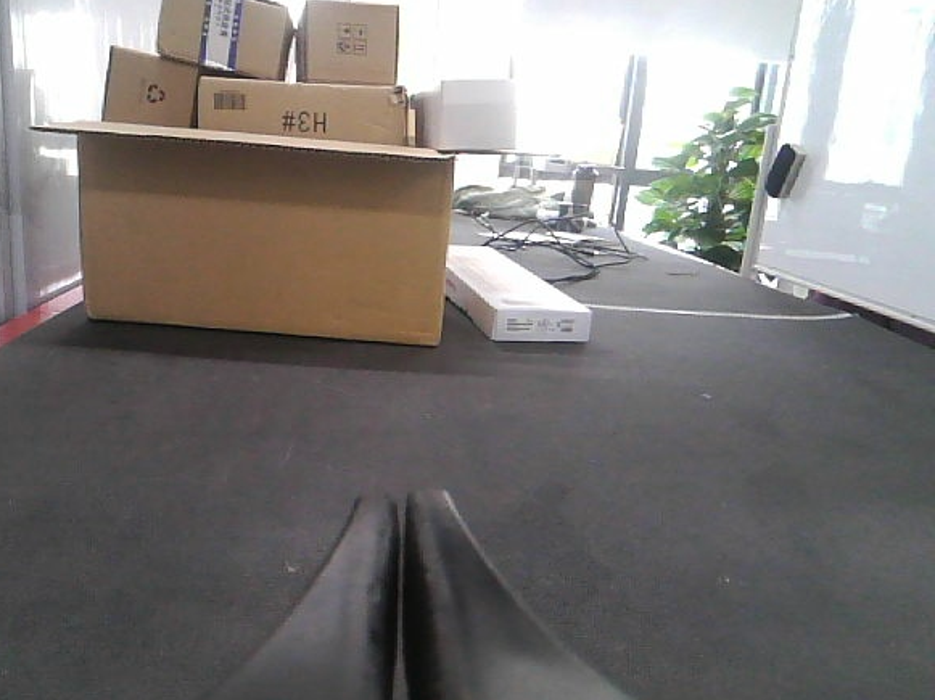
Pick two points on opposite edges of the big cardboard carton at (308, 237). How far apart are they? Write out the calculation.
True size ≈ 43.7 cm
Edges: (81, 219), (446, 249)
Apparent size = √((446 − 81)² + (249 − 219)²) = 366 px
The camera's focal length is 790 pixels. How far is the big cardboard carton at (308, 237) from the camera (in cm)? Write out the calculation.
Depth = focal length × true size / apparent size = 790 × 43.7 / 366 = 94.3 cm
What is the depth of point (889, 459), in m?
0.736
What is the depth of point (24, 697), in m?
0.361
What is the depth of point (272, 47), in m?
0.985
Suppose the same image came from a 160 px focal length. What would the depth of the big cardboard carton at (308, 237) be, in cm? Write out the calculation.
Depth = focal length × true size / apparent size = 160 × 43.7 / 366 = 19.1 cm
